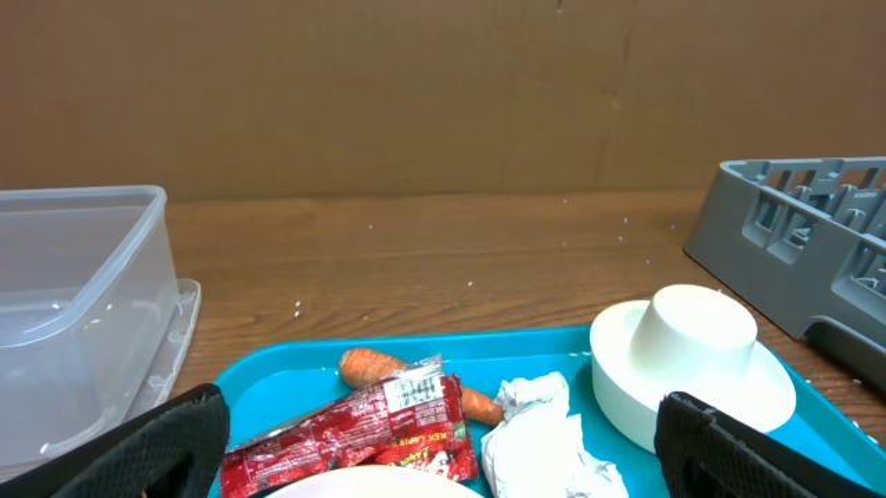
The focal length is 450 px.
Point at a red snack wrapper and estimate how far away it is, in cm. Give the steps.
Pixel: (392, 426)
Opposite edges: (259, 437), (466, 421)
Size in pixels = √((466 - 259)² + (437 - 421)²) = 208 px
Real size ≈ 11.5 cm
Distance from the camera = focal length × real size / size in pixels = 450 × 11.5 / 208 = 24.9 cm
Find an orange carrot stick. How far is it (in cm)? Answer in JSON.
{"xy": [367, 365], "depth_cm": 30.3}
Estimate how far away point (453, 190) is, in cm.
63.3
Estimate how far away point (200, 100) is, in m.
0.529
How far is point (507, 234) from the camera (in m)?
0.539
